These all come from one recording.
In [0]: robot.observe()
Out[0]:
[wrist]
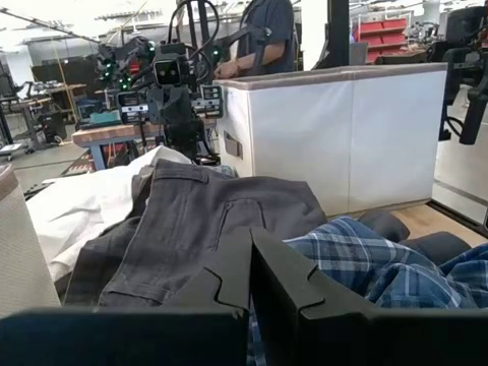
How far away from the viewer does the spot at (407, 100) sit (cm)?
46.7

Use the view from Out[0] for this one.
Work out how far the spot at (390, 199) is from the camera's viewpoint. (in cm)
52.2

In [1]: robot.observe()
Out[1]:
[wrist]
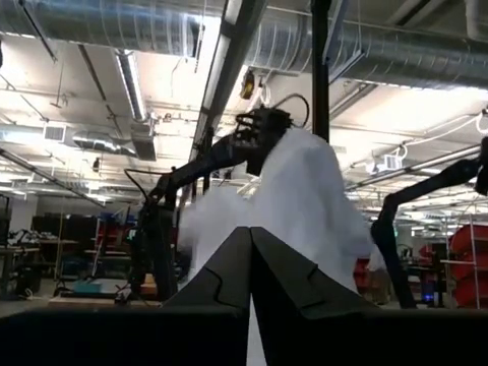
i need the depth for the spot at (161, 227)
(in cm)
77.2

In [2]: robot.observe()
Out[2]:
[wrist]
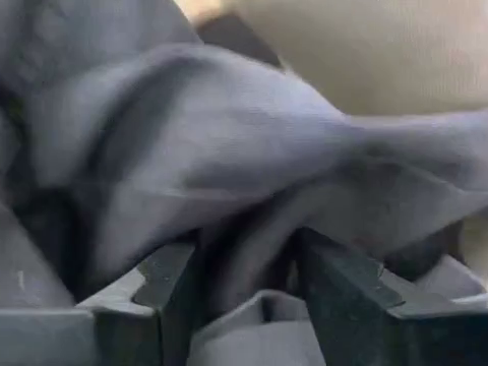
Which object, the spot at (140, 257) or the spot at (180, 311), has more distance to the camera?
spot at (140, 257)

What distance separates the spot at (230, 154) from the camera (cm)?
8.6

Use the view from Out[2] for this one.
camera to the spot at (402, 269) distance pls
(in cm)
12.3

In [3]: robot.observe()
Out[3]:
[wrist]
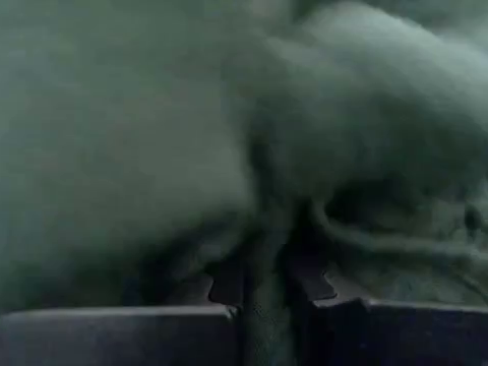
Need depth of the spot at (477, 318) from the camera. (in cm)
3.6

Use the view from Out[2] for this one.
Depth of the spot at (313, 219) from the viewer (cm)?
10.6

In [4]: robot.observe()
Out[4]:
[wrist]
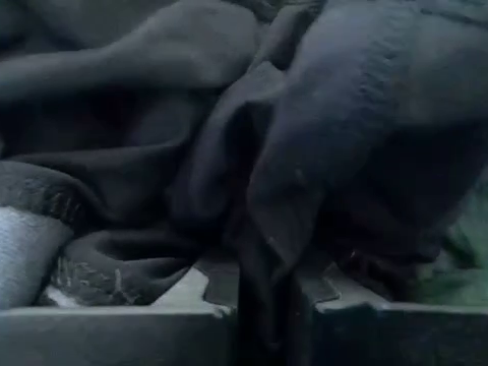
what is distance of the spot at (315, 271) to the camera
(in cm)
7.3

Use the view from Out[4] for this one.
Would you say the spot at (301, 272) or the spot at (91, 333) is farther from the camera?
spot at (301, 272)

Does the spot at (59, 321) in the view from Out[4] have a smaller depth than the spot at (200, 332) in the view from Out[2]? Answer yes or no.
yes

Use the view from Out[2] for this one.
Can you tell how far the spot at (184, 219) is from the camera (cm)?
9.0

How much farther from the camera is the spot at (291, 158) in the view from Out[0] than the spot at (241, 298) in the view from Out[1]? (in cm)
39.2

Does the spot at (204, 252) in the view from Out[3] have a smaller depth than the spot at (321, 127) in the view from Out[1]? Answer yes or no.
yes

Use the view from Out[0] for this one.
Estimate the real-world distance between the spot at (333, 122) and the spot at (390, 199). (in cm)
16.8

